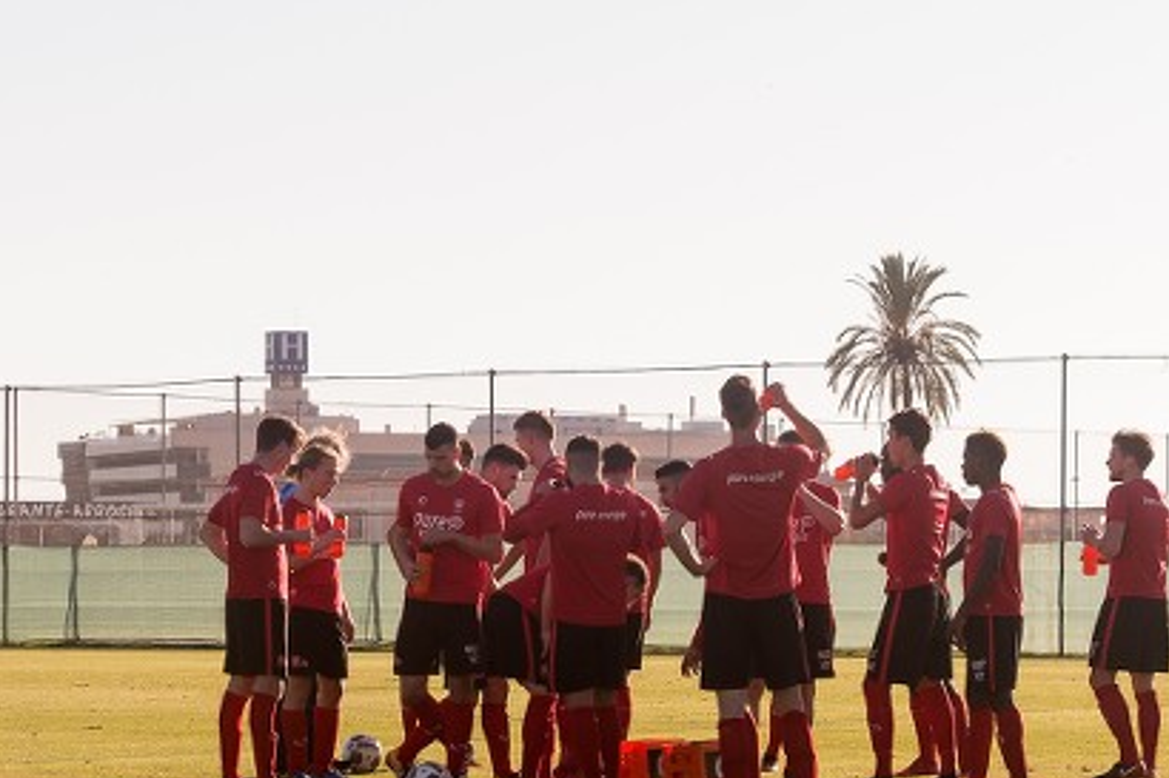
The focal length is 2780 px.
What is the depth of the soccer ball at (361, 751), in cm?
1760.9
